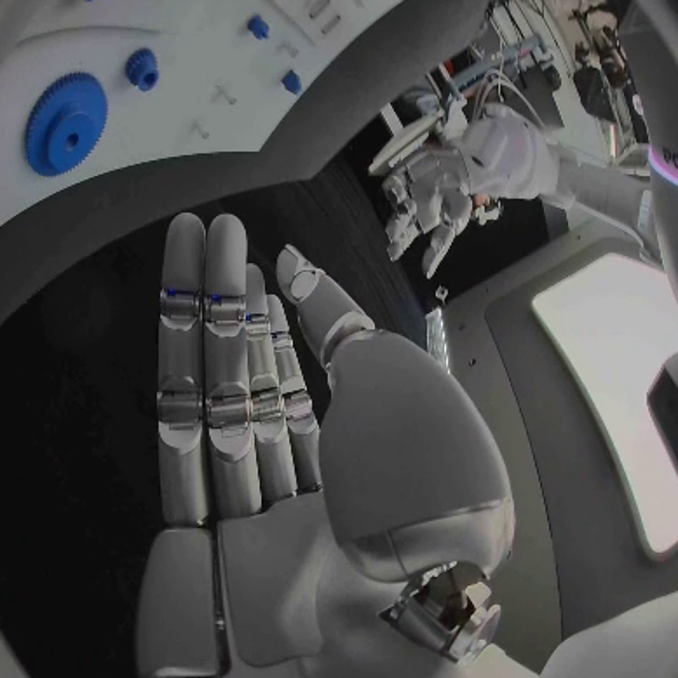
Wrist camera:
As seen in the photo, which lies farther from the camera: pixel (255,96) or pixel (473,361)? Answer in a sentence.
Pixel (473,361) is further away.

dist pixel (487,372) to pixel (255,96)? Answer in a sentence.
My estimate is 2.38 meters.

In this photo, does pixel (401,135) lie less than 0.6 meters from the point the shot was taken from? Yes or no?
no

Need the farther of pixel (293,159) and pixel (487,372) from the camera. Tell me briefly.
Pixel (487,372), by depth.

Along the viewing direction, how far away is pixel (513,304)? Tell me briefly.
Close to 2.19 meters.

